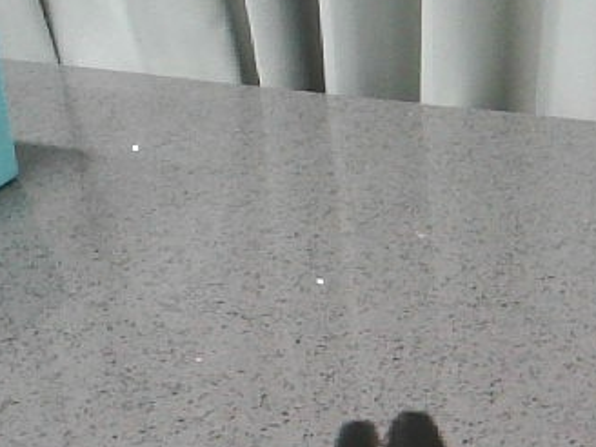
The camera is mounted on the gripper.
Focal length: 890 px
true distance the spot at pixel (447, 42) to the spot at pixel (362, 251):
0.24 m.
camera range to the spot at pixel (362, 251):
0.51 m.
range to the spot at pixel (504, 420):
0.38 m.
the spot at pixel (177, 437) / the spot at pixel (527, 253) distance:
0.22 m.
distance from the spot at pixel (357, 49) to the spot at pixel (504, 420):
0.43 m.
